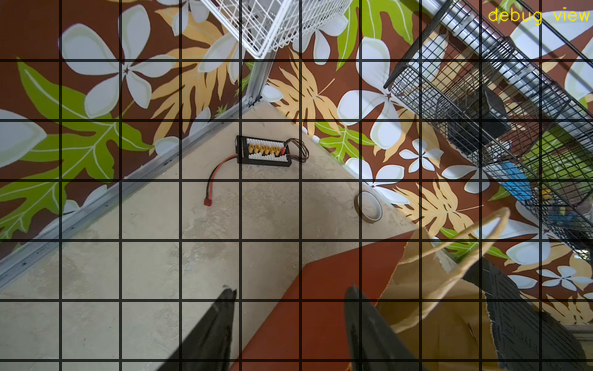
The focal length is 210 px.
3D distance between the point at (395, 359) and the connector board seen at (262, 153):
48.3 centimetres
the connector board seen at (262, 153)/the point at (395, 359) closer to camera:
the point at (395, 359)
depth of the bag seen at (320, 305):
22.8 centimetres
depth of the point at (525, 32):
34.7 centimetres
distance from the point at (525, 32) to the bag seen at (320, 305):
52.2 centimetres
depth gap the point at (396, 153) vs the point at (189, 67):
20.6 centimetres
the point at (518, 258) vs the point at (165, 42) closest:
the point at (165, 42)
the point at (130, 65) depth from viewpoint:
27.8 centimetres
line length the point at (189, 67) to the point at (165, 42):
7.4 centimetres
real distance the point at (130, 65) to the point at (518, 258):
98.1 centimetres
